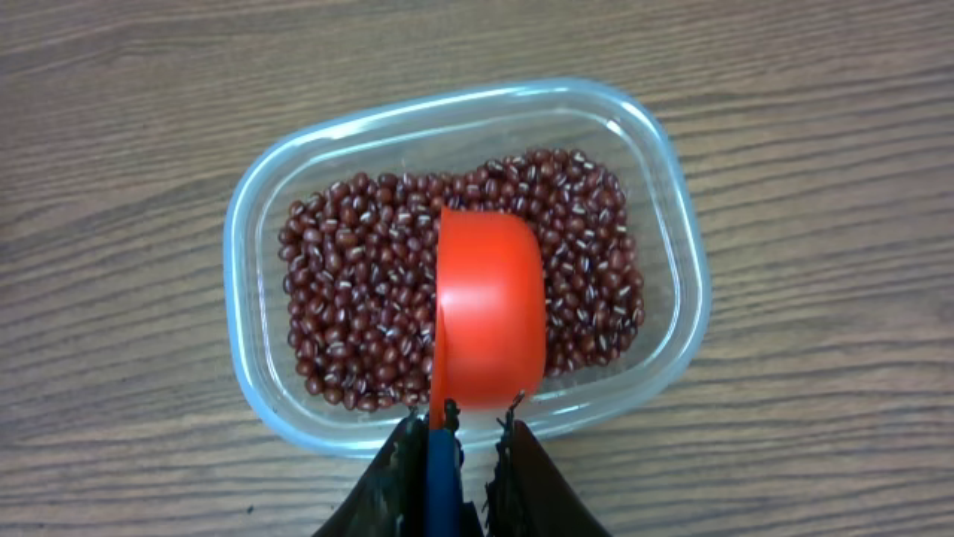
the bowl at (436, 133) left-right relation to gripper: Left
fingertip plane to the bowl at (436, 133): 11 cm
